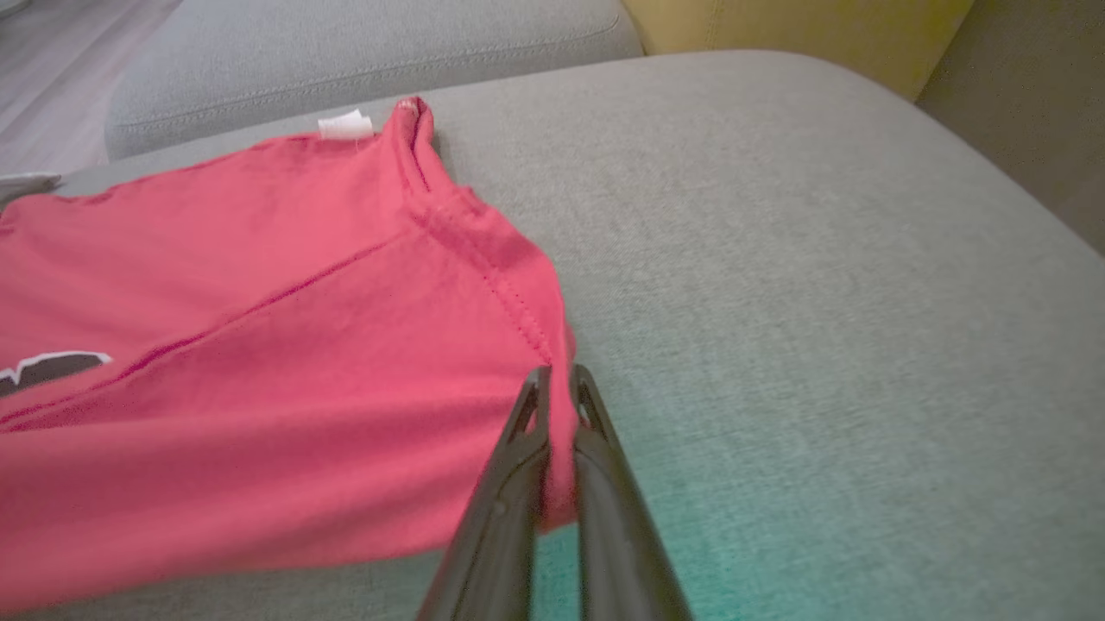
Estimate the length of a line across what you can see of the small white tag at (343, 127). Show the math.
Physical size ≈ 2.7 cm
Opposite edges: (320, 134), (370, 120)
Size in pixels = √((370 - 320)² + (134 - 120)²) = 52 px
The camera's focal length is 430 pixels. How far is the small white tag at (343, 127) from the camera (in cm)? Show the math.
Depth = focal length × physical size / size in pixels = 430 × 2.7 / 52 = 22.3 cm
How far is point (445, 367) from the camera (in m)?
0.129
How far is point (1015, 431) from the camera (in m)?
0.127
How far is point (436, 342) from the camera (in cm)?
13.3
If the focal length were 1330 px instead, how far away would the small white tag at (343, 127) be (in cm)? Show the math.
Depth = focal length × physical size / size in pixels = 1330 × 2.7 / 52 = 69.1 cm
